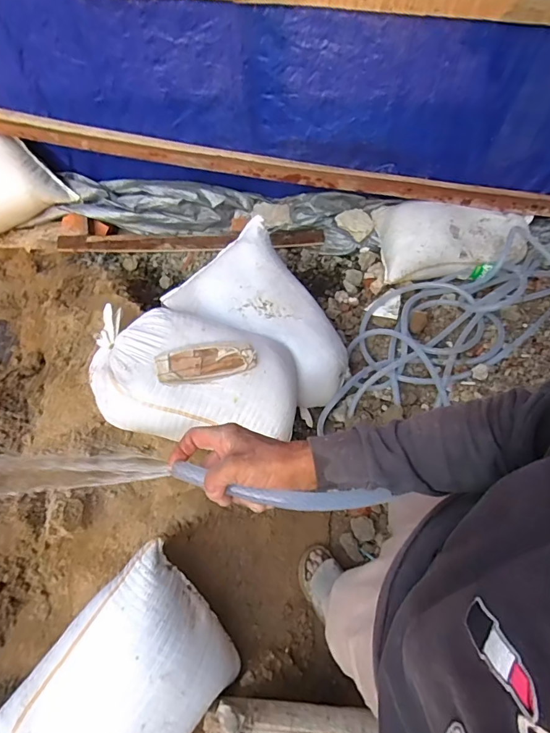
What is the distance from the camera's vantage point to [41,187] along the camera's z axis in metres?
1.576

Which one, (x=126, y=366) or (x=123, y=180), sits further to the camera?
(x=123, y=180)

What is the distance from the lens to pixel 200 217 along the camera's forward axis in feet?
5.478

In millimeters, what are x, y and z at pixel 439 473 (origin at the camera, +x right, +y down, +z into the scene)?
(161, 106, 421)

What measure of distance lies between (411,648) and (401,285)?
1340 mm

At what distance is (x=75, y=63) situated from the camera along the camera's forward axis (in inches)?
51.98

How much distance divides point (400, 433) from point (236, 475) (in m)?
0.168

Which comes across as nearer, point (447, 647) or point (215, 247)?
point (447, 647)

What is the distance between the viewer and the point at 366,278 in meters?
1.611

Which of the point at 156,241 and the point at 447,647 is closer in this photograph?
the point at 447,647

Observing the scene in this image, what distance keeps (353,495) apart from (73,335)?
3.812ft

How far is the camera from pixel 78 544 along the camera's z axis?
104.7 cm

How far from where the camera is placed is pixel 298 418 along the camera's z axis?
1354mm

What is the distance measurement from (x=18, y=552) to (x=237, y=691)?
59.9 centimetres

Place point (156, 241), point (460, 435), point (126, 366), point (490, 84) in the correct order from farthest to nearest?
point (156, 241), point (490, 84), point (126, 366), point (460, 435)

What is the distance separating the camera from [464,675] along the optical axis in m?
0.227

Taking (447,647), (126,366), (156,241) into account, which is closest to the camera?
(447,647)

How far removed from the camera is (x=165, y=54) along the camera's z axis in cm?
125.8

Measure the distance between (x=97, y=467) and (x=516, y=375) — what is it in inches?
46.21

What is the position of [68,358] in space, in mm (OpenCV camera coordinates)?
(-588, -22, 1263)

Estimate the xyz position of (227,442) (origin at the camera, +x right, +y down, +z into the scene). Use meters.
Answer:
(-0.048, 0.079, 0.451)

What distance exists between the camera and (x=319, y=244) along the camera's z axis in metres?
1.681

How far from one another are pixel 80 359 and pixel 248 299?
1.656 feet
